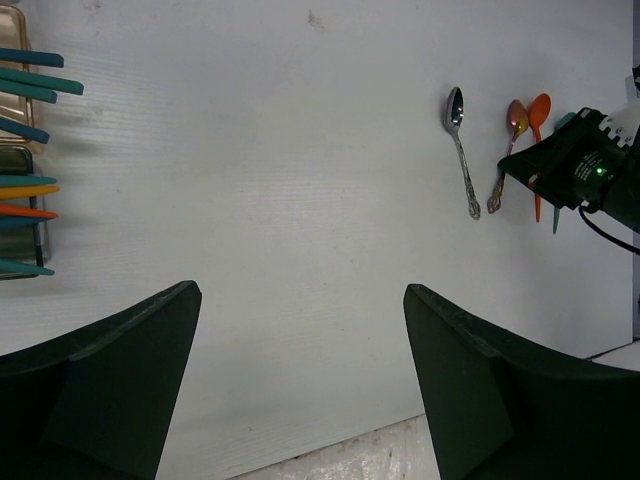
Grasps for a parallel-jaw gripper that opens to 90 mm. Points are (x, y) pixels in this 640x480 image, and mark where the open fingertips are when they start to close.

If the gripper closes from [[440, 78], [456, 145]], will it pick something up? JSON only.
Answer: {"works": true}

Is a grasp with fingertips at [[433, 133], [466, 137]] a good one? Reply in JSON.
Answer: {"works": false, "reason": "slips"}

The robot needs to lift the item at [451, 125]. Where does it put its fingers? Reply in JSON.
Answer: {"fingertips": [[429, 93], [469, 124]]}

